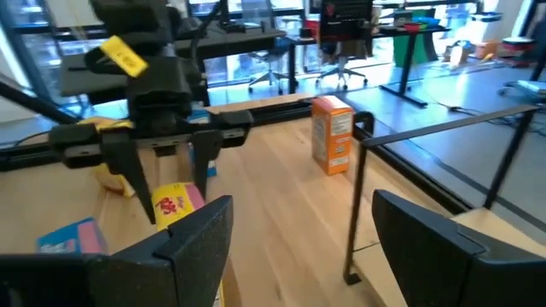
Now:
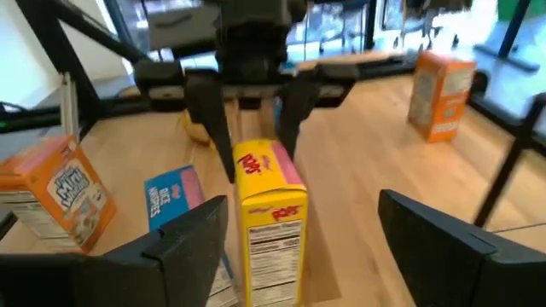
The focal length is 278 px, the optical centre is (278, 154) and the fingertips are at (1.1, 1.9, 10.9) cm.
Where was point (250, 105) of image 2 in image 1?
[167, 151]
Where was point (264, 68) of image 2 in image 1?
[172, 123]
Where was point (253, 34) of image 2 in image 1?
[160, 97]
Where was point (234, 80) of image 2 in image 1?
[146, 134]
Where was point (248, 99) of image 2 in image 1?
[163, 147]
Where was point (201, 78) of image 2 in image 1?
[116, 135]
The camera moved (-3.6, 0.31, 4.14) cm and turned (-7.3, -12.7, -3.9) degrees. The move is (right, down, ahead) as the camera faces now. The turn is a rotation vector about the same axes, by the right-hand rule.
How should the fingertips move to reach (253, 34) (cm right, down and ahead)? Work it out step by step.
Match in image 1: (160, 97)
Lens distortion: small
Corrected for the turn = (160, 97) rotated by (7.3, 12.7, 3.9) degrees = (230, 58)
Shift in y = 58 - 34 = 24 px
Pixels from centre = 58 - 154 = -96 px
Depth = (focal length · move down - pixels from centre · move ahead) / shift = (278 · 0.31 - (-96) · 4.14) / 24 = (86.18 - (-397.44)) / 24 = 483.62 / 24 = 20.2 cm
Right of the camera = (x - centre x) · depth / focal length = (253 - 278) · 20.2 / 278 = -1.8 cm
Down from the camera = (y - centre y) · depth / focal length = (34 - 154) · 20.2 / 278 = -8.7 cm
From the fingertips = (right, down, depth) - fingertips = (-1.8, -8.7, 20.2) - (1.1, 1.9, 10.9) = (-2.9, -10.6, 9.3) cm
Between the fingers? no
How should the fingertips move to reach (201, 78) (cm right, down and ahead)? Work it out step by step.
Match in image 1: (116, 135)
Lens distortion: too large to triangulate
Estimated depth ≈ 22.0 cm
Right of the camera = (x - centre x) · depth / focal length = (201 - 278) · 22.0 / 278 = -6.1 cm
Down from the camera = (y - centre y) · depth / focal length = (78 - 154) · 22.0 / 278 = -6.0 cm
From the fingertips = (right, down, depth) - fingertips = (-6.1, -6.0, 22.0) - (1.1, 1.9, 10.9) = (-7.2, -7.9, 11.1) cm
Between the fingers? no
